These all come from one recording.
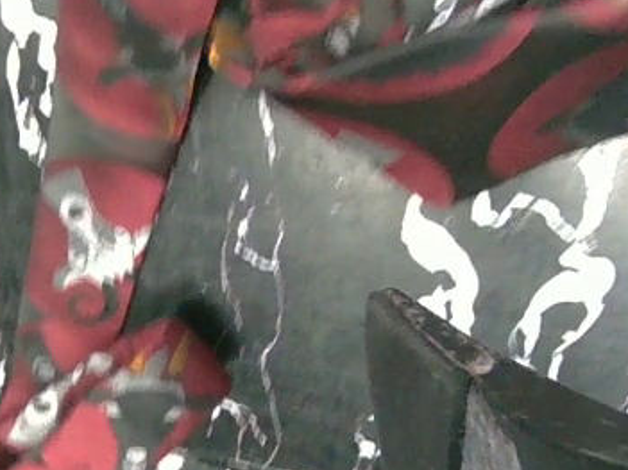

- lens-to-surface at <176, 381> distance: 0.258 metres
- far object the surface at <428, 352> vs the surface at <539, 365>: The surface at <539, 365>
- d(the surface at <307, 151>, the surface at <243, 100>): 0.026 metres
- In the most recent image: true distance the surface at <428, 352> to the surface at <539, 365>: 0.173 metres
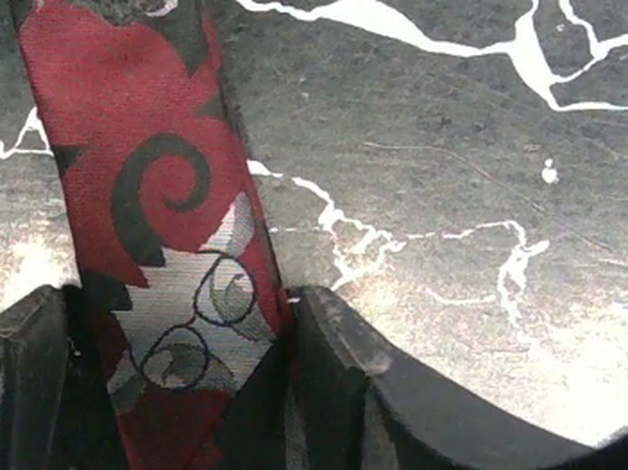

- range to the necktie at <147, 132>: 0.136 metres
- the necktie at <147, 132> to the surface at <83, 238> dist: 0.022 metres
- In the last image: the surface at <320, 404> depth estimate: 0.139 metres
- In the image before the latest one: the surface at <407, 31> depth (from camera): 0.235 metres
